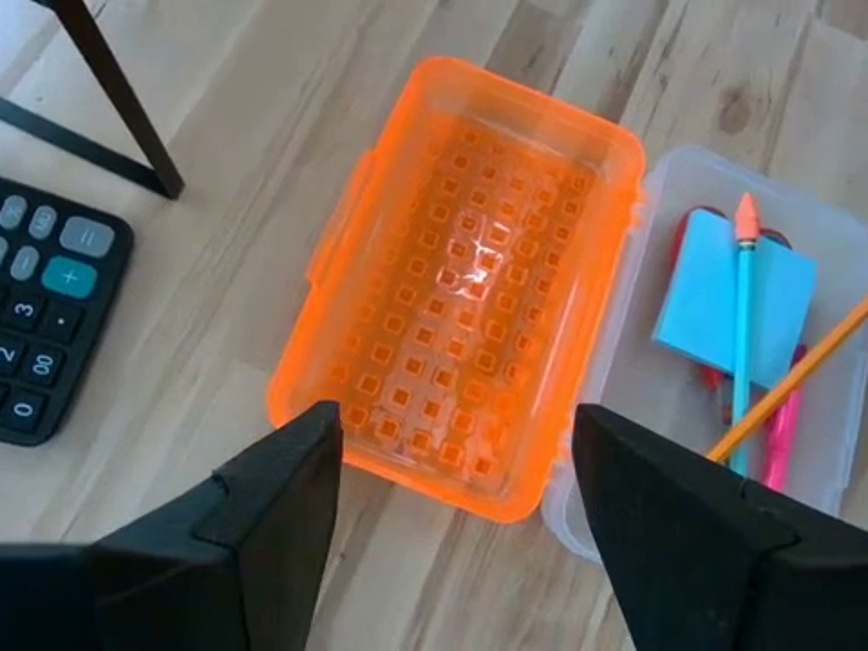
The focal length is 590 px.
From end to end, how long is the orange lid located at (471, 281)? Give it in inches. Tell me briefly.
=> The actual length of the orange lid located at (471, 281) is close to 8.6 in.
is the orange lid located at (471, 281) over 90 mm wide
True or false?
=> True
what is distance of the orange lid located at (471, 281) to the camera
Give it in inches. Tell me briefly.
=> The estimated depth of the orange lid located at (471, 281) from the camera is 12.6 in.
